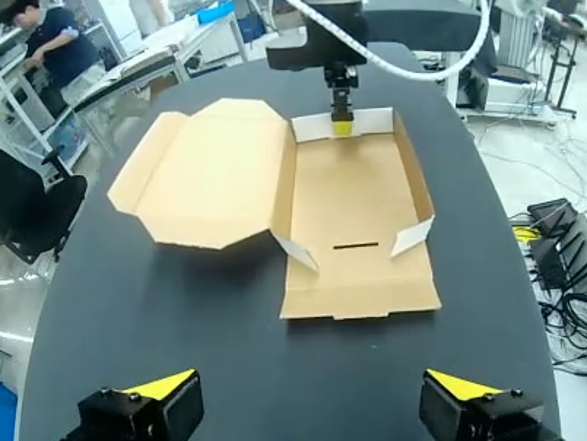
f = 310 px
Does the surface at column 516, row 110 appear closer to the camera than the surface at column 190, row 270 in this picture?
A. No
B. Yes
A. No
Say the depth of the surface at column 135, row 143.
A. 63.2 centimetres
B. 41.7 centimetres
A. 63.2 centimetres
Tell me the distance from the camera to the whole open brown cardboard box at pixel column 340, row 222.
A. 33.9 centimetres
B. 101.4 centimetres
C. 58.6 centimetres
A. 33.9 centimetres
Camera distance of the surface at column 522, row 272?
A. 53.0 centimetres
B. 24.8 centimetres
B. 24.8 centimetres
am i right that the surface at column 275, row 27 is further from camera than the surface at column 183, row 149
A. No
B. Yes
B. Yes
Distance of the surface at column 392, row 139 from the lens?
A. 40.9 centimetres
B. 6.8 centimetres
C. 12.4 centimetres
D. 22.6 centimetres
A. 40.9 centimetres
